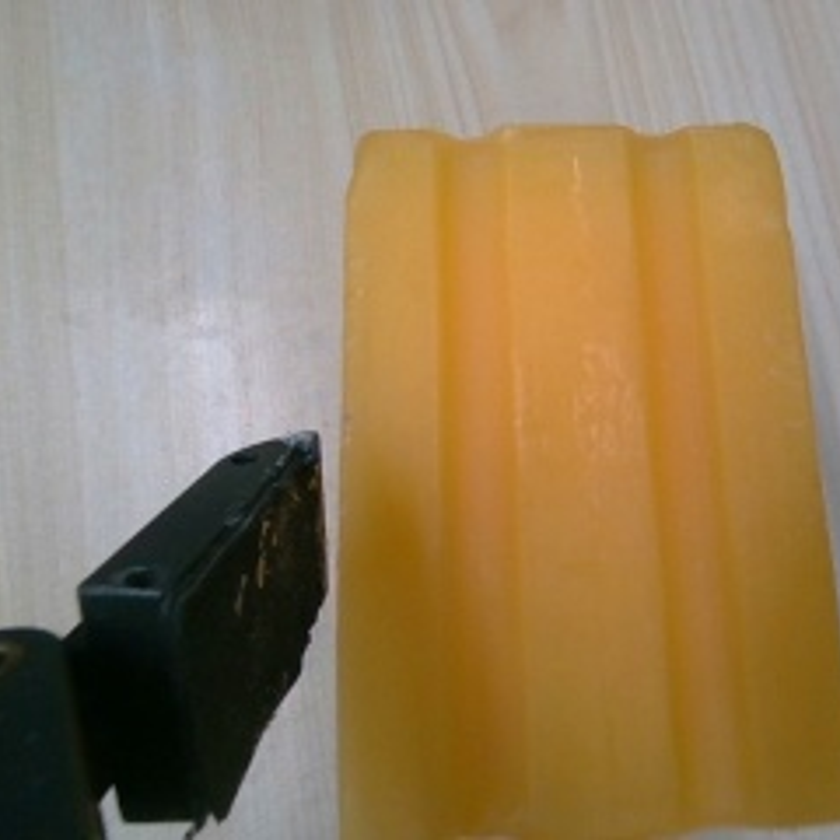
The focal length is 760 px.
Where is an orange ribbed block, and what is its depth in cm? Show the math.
Location: (593, 659)
Opposite edges: (345, 490), (818, 476)
Span in the image = √((818 − 345)² + (490 − 476)²) = 473 px
Physical span ≈ 7.3 cm
Distance = focal length × physical span ÷ span in the image = 760 × 7.3 ÷ 473 = 11.7 cm
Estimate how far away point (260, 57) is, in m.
0.223
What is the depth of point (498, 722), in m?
0.109
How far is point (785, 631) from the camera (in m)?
0.111
